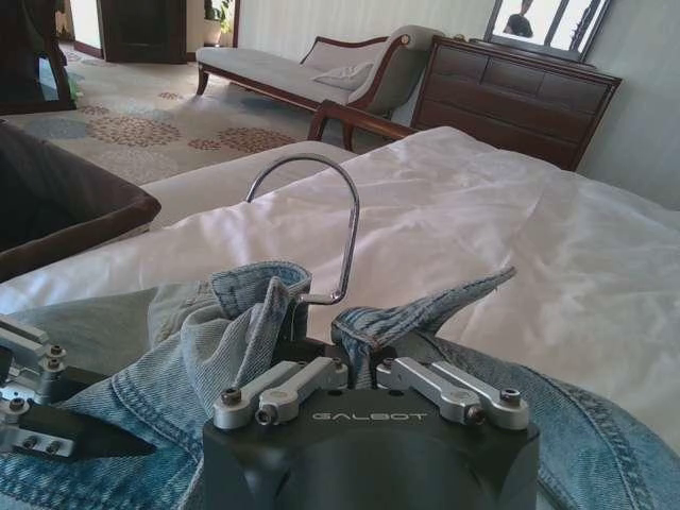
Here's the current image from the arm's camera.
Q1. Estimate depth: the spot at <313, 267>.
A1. 62.6 cm

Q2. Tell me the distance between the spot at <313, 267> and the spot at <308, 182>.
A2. 30.3 cm

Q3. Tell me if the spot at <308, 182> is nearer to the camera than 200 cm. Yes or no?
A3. yes

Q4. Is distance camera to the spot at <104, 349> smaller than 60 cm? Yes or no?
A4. yes

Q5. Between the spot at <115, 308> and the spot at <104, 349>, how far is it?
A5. 4.0 cm

